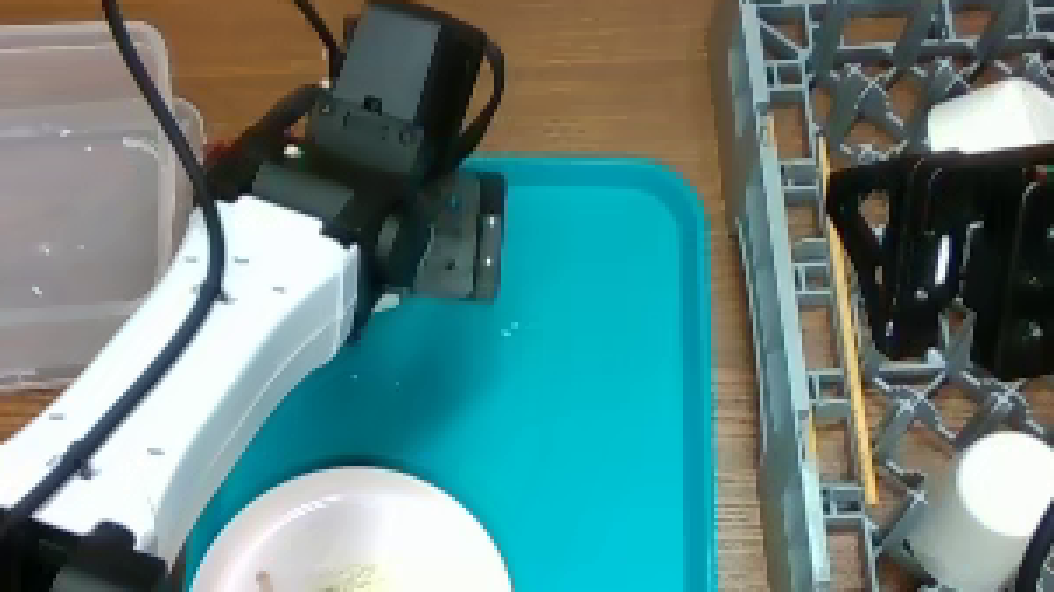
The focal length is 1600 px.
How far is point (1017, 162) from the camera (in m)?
0.487
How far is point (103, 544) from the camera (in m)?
0.466
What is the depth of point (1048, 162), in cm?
48.6
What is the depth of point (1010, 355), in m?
0.494
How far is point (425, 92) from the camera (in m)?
0.681
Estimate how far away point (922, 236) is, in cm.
48.8
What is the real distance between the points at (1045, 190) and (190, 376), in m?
0.275
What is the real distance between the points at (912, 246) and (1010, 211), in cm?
3.1
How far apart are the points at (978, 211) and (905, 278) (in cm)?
3.0
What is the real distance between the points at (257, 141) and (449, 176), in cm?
18.2
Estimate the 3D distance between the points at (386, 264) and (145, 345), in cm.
12.5
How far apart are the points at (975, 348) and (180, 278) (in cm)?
27.2
